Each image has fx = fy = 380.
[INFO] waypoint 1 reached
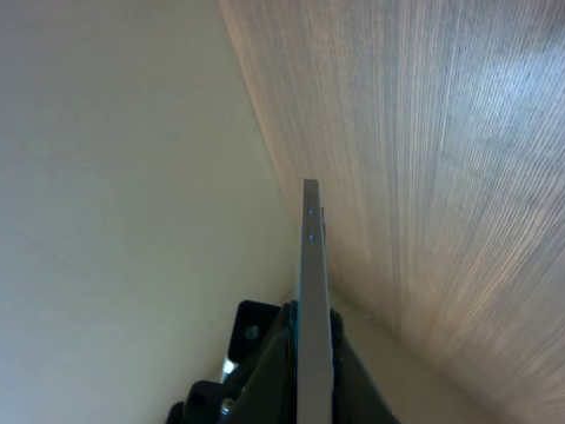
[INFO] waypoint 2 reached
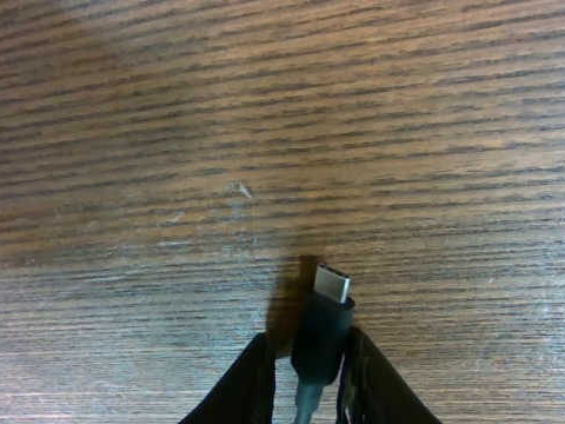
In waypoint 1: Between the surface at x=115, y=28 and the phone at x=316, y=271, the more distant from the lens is the surface at x=115, y=28.
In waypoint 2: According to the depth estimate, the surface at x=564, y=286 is 8.0 centimetres from the camera.
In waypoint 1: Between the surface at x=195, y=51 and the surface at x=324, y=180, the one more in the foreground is the surface at x=195, y=51.
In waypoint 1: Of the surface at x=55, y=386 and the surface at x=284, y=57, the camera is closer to the surface at x=284, y=57.
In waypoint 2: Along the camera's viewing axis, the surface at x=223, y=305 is 9.9 centimetres out.
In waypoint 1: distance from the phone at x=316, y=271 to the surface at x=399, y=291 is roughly 57.1 centimetres
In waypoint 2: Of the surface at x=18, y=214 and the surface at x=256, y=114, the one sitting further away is the surface at x=18, y=214.
